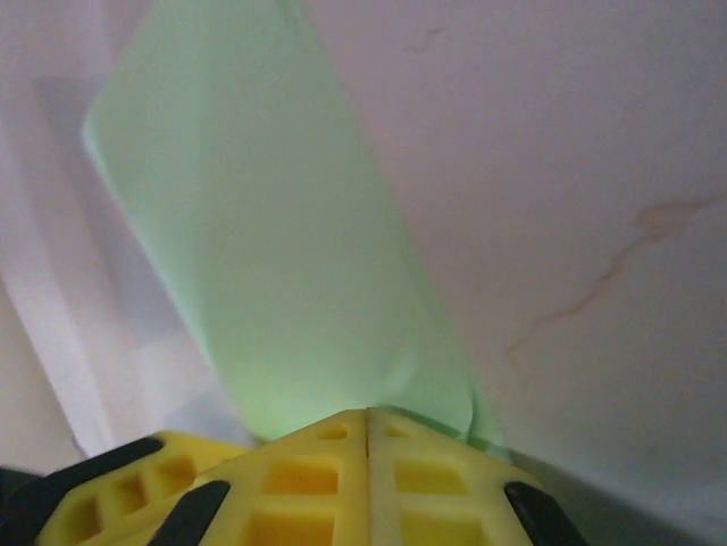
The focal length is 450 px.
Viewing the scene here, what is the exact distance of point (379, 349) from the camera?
90mm

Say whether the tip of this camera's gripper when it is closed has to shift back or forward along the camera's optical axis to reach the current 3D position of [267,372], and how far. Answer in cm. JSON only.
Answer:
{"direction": "forward", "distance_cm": 3.5}

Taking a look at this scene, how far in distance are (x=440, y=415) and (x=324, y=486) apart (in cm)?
2.5

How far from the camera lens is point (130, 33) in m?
0.12

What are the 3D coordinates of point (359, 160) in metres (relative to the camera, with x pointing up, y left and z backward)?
(0.019, 0.000, -0.076)

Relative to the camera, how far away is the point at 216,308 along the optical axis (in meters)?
0.14

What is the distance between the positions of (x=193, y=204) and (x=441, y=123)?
84 millimetres

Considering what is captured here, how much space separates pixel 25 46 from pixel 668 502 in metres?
0.24

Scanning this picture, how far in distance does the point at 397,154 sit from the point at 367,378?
4.9cm

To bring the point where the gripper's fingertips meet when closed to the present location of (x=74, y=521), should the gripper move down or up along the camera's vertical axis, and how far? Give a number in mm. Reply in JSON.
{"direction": "down", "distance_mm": 31}

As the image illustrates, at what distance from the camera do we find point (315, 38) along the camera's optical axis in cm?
7.4

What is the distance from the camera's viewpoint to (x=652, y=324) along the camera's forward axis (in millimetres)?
53

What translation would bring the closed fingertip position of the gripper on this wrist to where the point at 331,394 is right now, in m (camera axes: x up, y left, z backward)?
(0.004, 0.009, -0.015)

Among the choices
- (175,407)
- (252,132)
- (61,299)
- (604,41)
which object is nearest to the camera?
(604,41)

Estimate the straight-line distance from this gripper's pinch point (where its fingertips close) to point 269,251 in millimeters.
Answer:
46

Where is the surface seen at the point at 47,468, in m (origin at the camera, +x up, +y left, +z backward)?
(-0.275, 0.444, -0.625)

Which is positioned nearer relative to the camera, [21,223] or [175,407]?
[175,407]

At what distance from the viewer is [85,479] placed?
0.12m

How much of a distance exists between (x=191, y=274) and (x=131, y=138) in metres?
0.05

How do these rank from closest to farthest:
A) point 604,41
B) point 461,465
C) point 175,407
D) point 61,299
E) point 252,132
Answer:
point 604,41 → point 461,465 → point 252,132 → point 175,407 → point 61,299

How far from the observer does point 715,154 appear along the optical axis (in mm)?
44

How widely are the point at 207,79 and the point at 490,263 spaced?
0.07m

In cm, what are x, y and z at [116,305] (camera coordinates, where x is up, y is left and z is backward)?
(-1.6, 12.2, -22.0)

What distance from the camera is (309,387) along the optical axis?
11.5cm

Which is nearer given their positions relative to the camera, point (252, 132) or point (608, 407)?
point (608, 407)

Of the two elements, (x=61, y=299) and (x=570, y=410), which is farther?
(x=61, y=299)

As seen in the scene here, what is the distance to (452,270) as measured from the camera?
0.232ft
